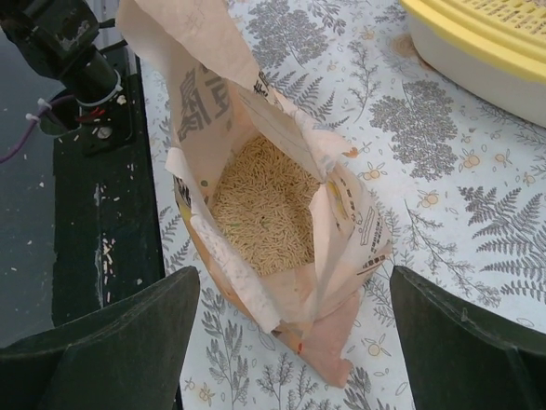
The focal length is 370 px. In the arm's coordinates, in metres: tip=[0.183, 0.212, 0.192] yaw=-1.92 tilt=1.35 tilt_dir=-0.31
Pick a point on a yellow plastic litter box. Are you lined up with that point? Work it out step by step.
Yellow plastic litter box: pixel (519, 55)
Going straight down, the gripper lands at: (331, 344)
Offset right in the image ≈ 0.168 m
Offset up in the image ≈ 0.209 m
Image right, in the arm's axes = (cos(yaw), sin(yaw)) = (cos(-1.92), sin(-1.92)) = (-0.342, -0.940)
Image up, in the arm's axes = (-sin(yaw), cos(yaw)) = (0.940, -0.342)
Move = offset right * image right + offset up * image up = 0.168 * (-0.342, -0.940) + 0.209 * (0.940, -0.342) = (0.139, -0.229) m
Goal = tip + move = (0.183, 0.212) + (0.139, -0.229) = (0.322, -0.017) m
Distance to move = sqrt(0.139^2 + (-0.229)^2) = 0.268 m
Lined up (within 0.02 m)? 0.268 >= 0.02, so no
